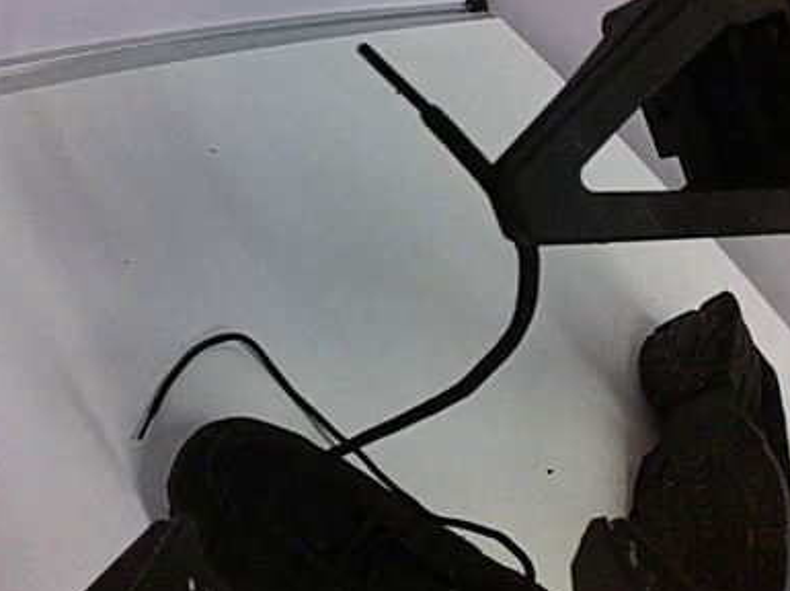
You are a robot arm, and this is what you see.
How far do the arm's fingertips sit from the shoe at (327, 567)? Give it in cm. about 20.7 centimetres
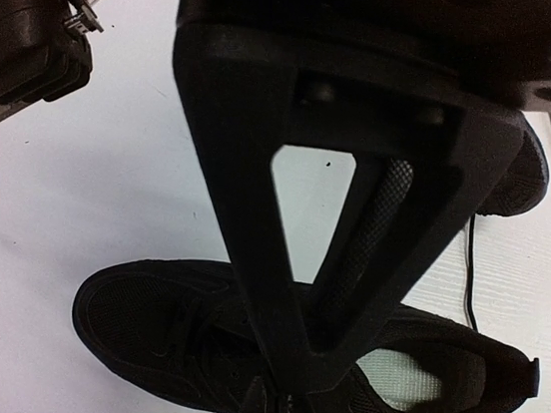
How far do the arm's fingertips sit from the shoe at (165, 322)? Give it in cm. about 9.6 centimetres
